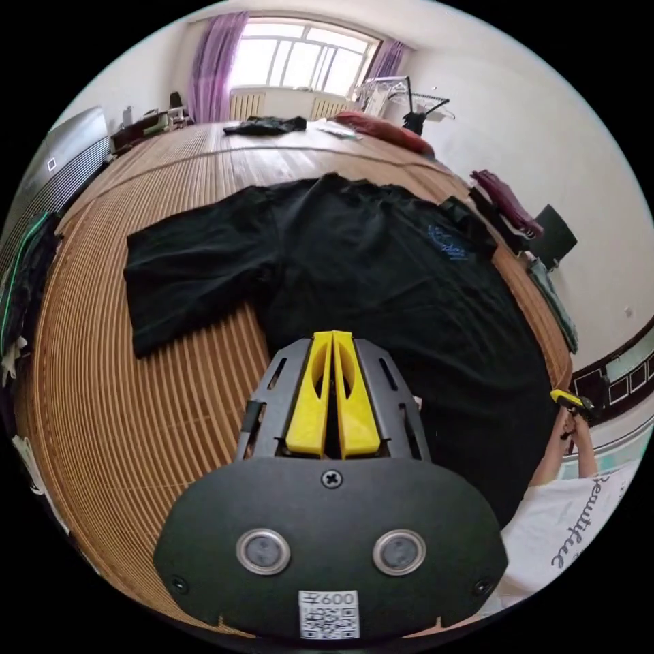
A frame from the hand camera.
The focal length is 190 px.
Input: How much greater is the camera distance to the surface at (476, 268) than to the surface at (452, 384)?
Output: 0.145 m
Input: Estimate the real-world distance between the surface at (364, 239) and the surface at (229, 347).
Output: 0.281 m
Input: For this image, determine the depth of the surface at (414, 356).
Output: 0.249 m
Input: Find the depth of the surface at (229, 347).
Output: 0.208 m
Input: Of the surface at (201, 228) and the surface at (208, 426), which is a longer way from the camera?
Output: The surface at (201, 228)
